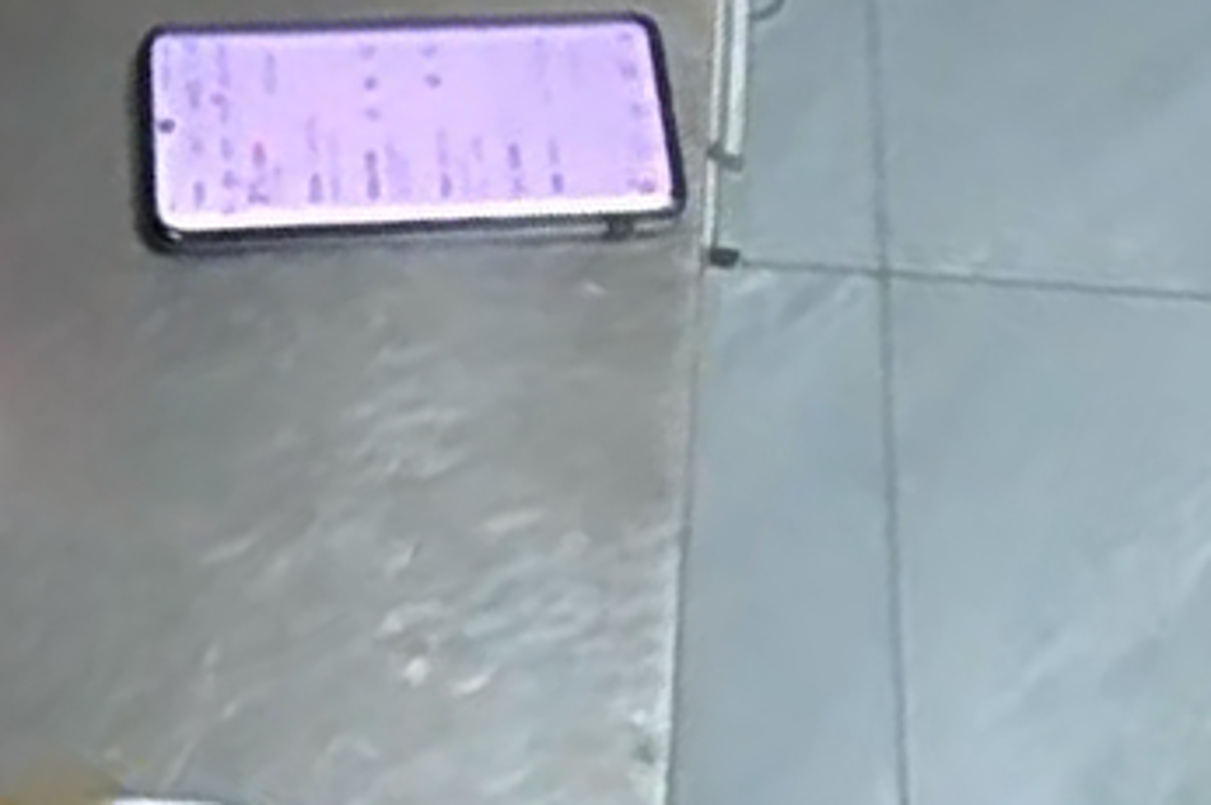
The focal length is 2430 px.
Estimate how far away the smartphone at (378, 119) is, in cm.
72.5
